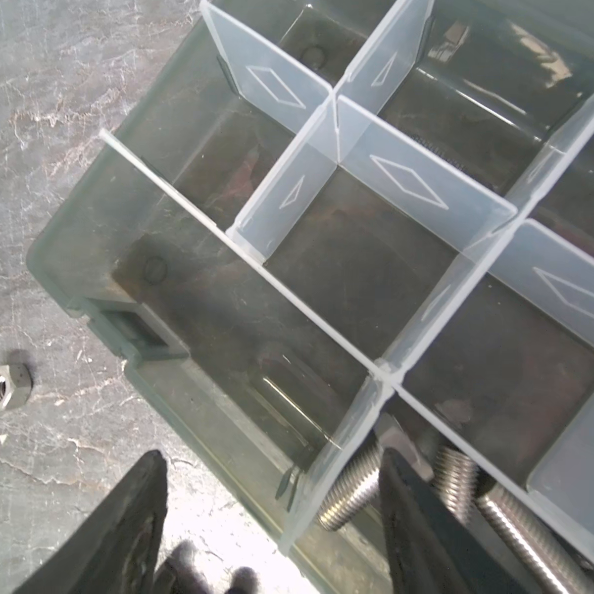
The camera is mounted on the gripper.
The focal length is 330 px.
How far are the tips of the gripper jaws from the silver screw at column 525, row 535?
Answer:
Roughly 11cm
